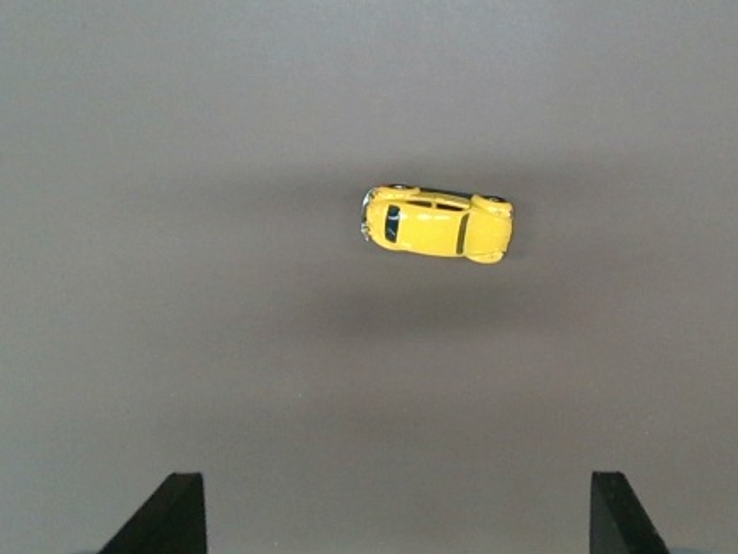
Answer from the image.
**Question:** From the wrist camera view, how far is the yellow beetle car from the fingertips? No need to be exact.
**Answer:** Approximately 300 mm

